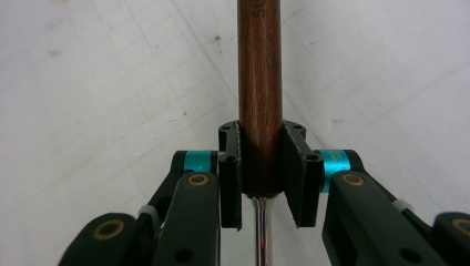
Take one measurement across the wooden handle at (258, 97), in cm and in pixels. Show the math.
Actual size: about 1.6 cm
Edges: (240, 98), (281, 97)
Size in the image = sqrt((281 - 240)^2 + (98 - 97)^2) = 41 px
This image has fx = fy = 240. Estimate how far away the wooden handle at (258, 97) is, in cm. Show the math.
Distance = focal length * actual size / size in the image = 240 * 1.6 / 41 = 9.4 cm
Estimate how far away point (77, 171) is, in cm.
16.1
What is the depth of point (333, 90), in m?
0.129
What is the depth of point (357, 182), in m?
0.067
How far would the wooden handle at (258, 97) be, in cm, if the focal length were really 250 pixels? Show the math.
Distance = focal length * actual size / size in the image = 250 * 1.6 / 41 = 9.8 cm
